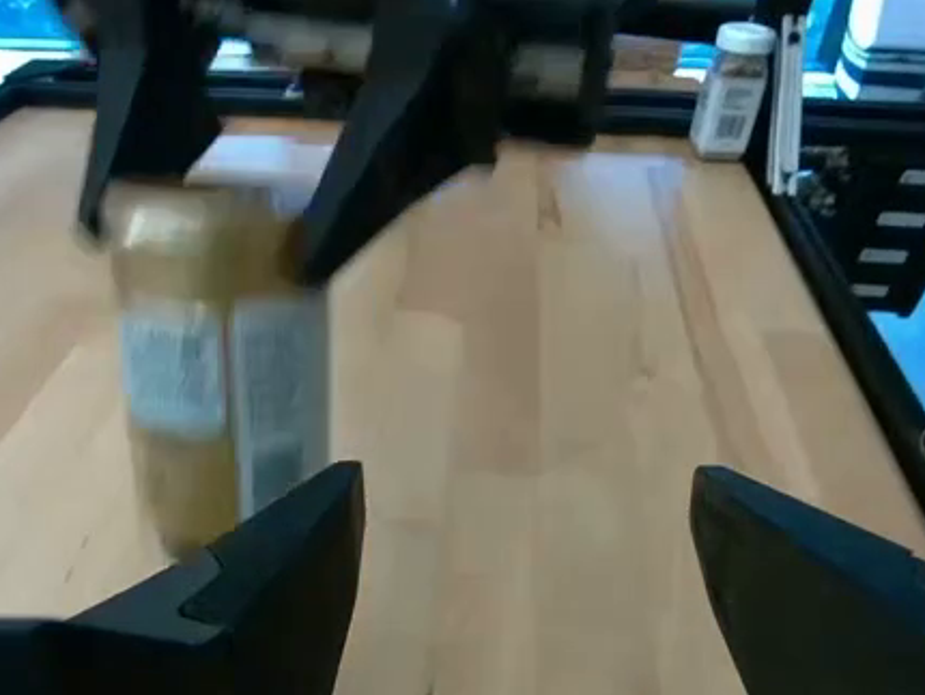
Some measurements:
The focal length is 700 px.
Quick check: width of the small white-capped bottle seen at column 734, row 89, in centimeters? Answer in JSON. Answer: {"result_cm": 5.1}
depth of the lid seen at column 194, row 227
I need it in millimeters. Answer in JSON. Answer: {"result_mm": 167}
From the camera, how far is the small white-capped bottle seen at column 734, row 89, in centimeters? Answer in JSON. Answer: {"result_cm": 58.6}
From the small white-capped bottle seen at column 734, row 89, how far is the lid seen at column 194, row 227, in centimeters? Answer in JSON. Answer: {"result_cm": 55.8}
